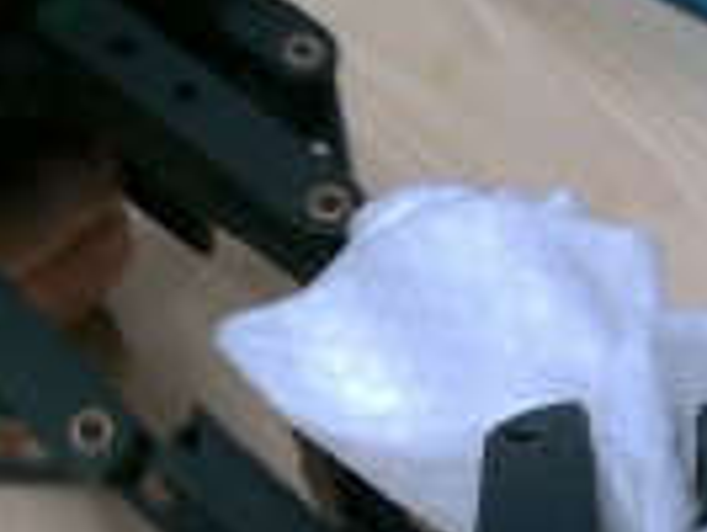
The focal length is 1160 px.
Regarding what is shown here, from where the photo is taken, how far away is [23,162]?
0.192 metres

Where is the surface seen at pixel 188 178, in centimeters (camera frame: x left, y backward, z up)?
(2.2, -16.7, 1.2)

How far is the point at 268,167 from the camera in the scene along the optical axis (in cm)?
15.8

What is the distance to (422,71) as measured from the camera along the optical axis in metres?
0.292

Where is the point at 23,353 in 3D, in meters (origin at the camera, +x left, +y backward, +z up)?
(0.038, -0.144, -0.011)

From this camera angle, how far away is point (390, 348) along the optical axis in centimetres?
11.0

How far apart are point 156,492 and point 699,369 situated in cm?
7.5

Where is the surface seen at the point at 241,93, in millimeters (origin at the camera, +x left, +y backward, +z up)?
(15, -170, 24)

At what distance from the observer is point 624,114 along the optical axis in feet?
0.873

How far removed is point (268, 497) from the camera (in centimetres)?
14.1

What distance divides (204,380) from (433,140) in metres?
0.080

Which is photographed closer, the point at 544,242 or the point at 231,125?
the point at 544,242

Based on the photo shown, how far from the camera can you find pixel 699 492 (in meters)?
0.091

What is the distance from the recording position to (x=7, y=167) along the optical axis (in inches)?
7.50

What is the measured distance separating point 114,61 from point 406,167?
4.50 inches

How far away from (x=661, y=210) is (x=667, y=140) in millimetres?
23

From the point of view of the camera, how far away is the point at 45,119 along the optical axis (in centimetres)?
19.2

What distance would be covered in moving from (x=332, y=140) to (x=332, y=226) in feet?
0.067

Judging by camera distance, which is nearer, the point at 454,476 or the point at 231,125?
the point at 454,476

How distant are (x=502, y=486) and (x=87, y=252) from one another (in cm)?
13.8

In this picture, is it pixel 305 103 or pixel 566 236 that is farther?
pixel 305 103
